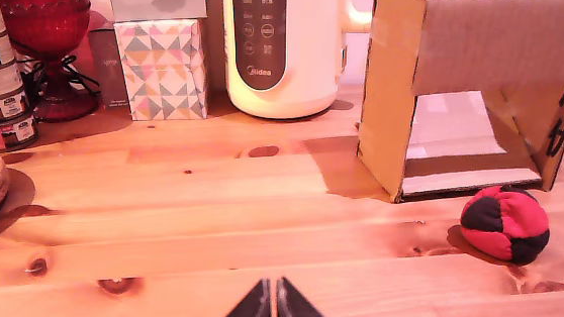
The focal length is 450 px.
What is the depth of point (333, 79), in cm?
58.4
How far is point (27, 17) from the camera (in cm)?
52.7
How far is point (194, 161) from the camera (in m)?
0.491
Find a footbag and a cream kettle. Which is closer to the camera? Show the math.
Footbag: at (505, 224), depth: about 33.7 cm
Cream kettle: at (282, 26), depth: about 51.8 cm
Compare the depths: 33.7 < 51.8
Closer to the camera: footbag
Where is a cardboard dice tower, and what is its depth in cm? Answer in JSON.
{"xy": [480, 41], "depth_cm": 35.5}
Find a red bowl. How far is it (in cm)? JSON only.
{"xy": [43, 21], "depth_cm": 53.4}
